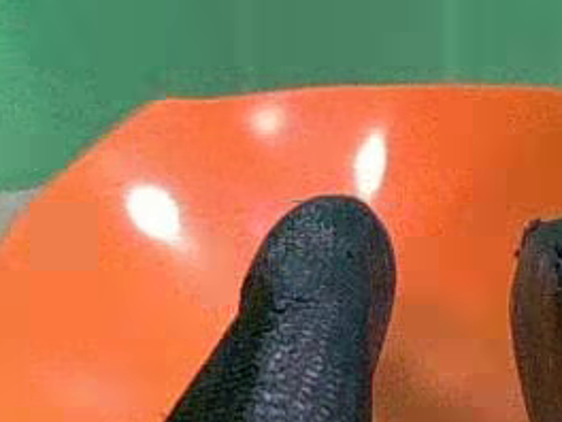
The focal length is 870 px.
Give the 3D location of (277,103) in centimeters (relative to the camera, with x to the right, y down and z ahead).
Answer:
(-0.1, -3.3, 26.8)

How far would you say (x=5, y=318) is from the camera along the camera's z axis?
0.737 feet

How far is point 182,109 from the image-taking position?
10.47 inches

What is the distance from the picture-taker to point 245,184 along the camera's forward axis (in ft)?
0.887

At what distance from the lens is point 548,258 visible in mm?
80

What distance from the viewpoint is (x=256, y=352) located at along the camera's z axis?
0.225ft

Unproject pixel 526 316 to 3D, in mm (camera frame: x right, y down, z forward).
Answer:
(25, 11, 88)

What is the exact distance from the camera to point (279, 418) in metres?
0.063

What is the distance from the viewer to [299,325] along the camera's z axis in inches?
2.79

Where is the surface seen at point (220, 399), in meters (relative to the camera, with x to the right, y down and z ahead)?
(-0.004, 0.014, 0.066)

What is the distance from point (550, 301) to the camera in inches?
3.05

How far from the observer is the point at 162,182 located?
0.267 metres
